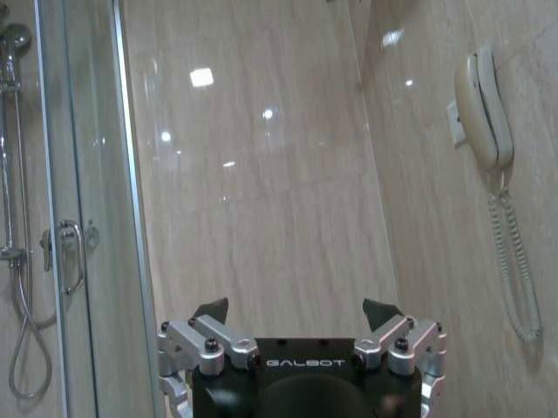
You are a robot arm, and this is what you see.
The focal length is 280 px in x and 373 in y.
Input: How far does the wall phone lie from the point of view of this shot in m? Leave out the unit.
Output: 0.64
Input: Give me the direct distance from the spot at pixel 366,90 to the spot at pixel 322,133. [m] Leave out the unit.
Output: 0.26
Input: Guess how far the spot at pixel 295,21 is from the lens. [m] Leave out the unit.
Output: 1.40
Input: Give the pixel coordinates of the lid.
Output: lid not found
